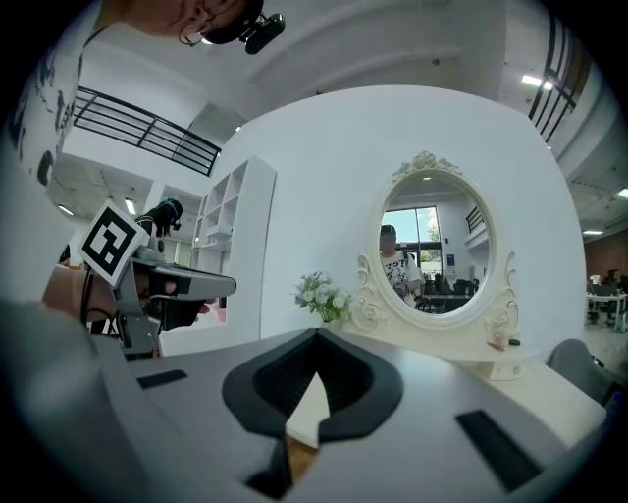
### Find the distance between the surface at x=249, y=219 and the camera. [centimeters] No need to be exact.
90 centimeters

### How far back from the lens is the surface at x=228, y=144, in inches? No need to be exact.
91 inches

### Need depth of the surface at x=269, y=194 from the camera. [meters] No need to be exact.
1.03 meters

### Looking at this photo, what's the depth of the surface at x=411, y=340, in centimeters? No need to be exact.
44 centimeters

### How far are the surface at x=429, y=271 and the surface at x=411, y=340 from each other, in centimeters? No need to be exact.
26 centimeters

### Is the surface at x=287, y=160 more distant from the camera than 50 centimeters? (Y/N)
Y

